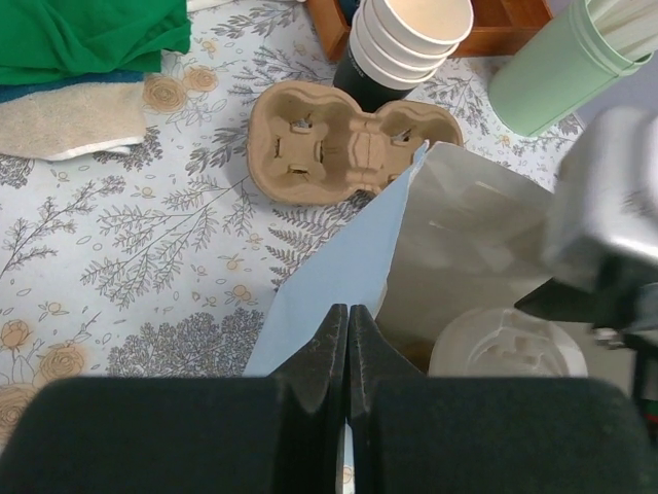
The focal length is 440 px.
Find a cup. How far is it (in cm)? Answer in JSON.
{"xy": [565, 66], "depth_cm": 49.1}
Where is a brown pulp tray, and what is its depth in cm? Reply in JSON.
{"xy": [329, 149], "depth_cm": 42.9}
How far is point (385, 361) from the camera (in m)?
0.093
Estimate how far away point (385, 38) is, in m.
0.354
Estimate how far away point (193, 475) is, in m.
0.030
